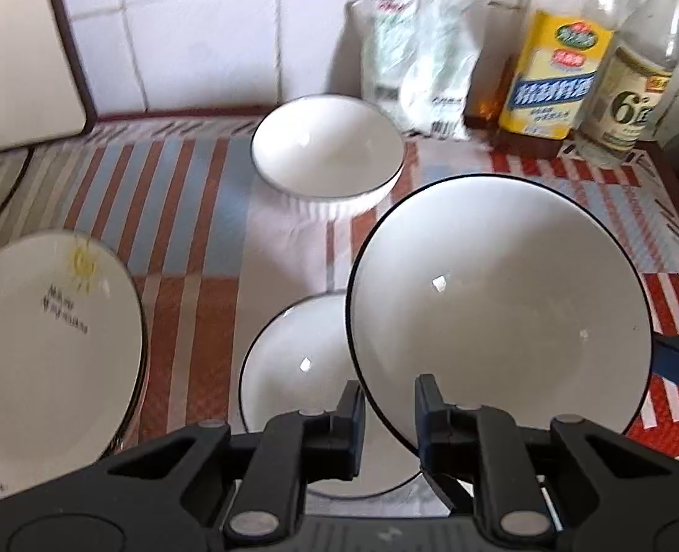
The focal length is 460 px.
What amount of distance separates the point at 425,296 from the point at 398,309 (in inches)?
0.53

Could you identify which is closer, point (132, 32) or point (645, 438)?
point (645, 438)

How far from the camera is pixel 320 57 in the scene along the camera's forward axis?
0.417 meters

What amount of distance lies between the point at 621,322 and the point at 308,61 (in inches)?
14.81

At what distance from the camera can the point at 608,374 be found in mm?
156

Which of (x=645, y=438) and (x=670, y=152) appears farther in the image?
(x=670, y=152)

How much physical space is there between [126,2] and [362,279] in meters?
0.382

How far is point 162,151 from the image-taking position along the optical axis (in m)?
0.418

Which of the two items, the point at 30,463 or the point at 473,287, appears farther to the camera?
the point at 30,463

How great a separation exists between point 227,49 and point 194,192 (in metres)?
0.148

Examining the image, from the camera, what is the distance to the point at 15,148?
42.3 cm

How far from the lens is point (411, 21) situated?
36.3 cm

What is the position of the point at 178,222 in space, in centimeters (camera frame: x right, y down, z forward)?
(-13.6, -4.5, 37.4)

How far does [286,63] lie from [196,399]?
320 millimetres

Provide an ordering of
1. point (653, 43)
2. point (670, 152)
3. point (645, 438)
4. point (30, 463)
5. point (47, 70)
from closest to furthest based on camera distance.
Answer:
point (30, 463) → point (645, 438) → point (653, 43) → point (47, 70) → point (670, 152)

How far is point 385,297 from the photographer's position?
0.164 meters

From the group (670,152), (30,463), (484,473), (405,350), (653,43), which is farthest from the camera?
(670,152)

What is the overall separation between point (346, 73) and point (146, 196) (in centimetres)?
22.5

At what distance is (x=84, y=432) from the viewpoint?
26.2cm

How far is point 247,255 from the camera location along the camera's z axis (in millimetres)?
358

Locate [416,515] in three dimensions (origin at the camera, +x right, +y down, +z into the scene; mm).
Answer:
(45, 151, 261)

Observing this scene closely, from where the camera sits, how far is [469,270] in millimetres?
178

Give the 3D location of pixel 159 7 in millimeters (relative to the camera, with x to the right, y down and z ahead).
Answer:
(-174, -248, 356)
